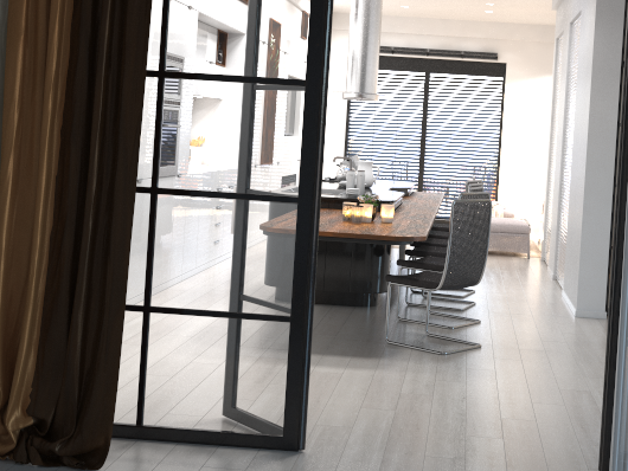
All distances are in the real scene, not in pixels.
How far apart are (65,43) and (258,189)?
3.32ft

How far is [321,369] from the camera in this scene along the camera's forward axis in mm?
6322

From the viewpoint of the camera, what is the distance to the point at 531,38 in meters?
16.5

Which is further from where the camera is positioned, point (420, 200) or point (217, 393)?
point (420, 200)

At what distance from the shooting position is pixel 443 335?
7554mm

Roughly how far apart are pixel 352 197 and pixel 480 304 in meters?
1.51

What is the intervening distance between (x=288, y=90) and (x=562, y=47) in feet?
25.7

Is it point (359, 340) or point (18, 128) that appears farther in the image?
point (359, 340)

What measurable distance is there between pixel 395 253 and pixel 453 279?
2.20 m

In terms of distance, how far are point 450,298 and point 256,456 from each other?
4.85 metres

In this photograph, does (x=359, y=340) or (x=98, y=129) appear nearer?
(x=98, y=129)

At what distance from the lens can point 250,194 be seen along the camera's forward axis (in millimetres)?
4660

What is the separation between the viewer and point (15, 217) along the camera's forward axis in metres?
4.49

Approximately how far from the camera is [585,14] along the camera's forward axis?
9103mm

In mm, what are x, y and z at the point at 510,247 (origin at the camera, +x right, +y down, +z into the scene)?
(2399, 159, 12768)

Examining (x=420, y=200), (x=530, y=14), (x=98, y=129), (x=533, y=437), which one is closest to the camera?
(x=98, y=129)

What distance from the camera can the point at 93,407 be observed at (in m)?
4.37

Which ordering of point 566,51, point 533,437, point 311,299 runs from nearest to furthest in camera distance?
point 311,299 → point 533,437 → point 566,51

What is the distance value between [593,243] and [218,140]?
4.76m

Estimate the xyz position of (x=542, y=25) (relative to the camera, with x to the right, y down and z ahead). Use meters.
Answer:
(3.66, -3.38, 16.47)

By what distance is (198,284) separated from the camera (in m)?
4.73

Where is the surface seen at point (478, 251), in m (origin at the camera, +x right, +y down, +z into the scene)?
(1.11, 0.11, 7.06)

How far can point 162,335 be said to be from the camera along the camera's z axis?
188 inches
